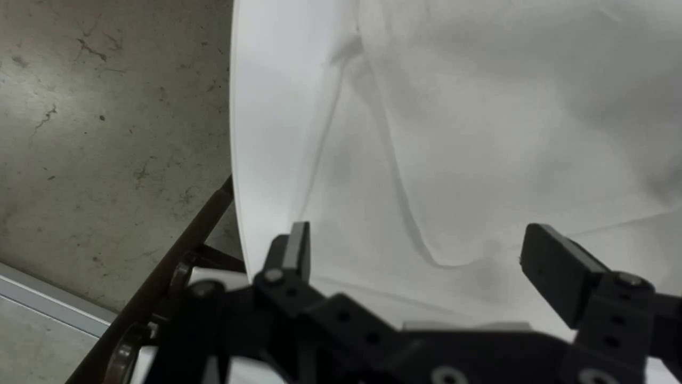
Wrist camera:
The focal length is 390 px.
Q: Say the depth of the point at (17,126). Give it in cm. Leave out the unit.
A: 98.2
Q: depth from camera for the point at (505,303)
Give it in cm. Leave out the unit.
A: 21.6
Q: Which is nearer to us in this shot, the point at (122,225) or the point at (416,244)?
A: point at (416,244)
